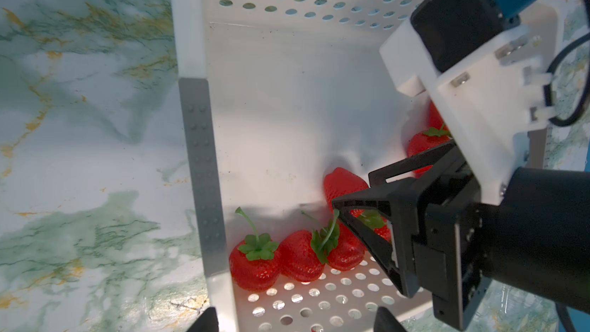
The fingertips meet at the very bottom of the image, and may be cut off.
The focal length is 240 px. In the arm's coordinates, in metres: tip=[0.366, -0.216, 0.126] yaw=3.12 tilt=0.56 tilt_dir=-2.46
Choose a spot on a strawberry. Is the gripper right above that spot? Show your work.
Strawberry: at (253, 258)
Where the gripper would land: (238, 245)
Error right in the image ≈ 0.008 m
Error up in the image ≈ -0.007 m
Image right, in the arm's axes = (cos(yaw), sin(yaw)) = (cos(3.12), sin(3.12)) = (-1.000, 0.022)
Image up, in the arm's axes = (-sin(yaw), cos(yaw)) = (-0.022, -1.000)
Move = error right × image right + error up × image up = 0.008 × (-1.000, 0.022) + (-0.007) × (-0.022, -1.000) = (-0.008, 0.007) m
New position = tip + move = (0.366, -0.216) + (-0.008, 0.007) = (0.358, -0.209) m
Distance to move = √((-0.008)² + 0.007²) = 0.011 m
Lined up (within 0.02 m)? 0.011 < 0.02, so yes
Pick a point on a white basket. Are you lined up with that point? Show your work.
White basket: at (309, 109)
Where the gripper would land: (238, 245)
Error right in the image ≈ 0.068 m
Error up in the image ≈ 0.098 m
Image right, in the arm's axes = (cos(yaw), sin(yaw)) = (cos(3.12), sin(3.12)) = (-1.000, 0.022)
Image up, in the arm's axes = (-sin(yaw), cos(yaw)) = (-0.022, -1.000)
Move = error right × image right + error up × image up = 0.068 × (-1.000, 0.022) + 0.098 × (-0.022, -1.000) = (-0.070, -0.097) m
New position = tip + move = (0.366, -0.216) + (-0.070, -0.097) = (0.296, -0.313) m
Distance to move = √((-0.070)² + (-0.097)²) = 0.120 m
Lined up (within 0.02 m)? 0.120 ≥ 0.02, so no
